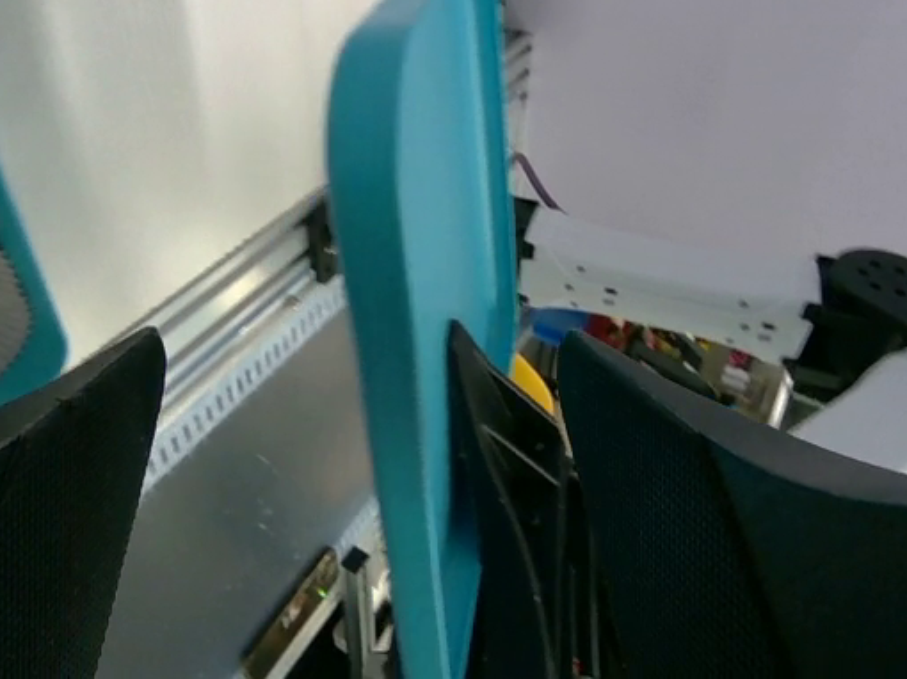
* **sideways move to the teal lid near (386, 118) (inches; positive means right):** 0.2
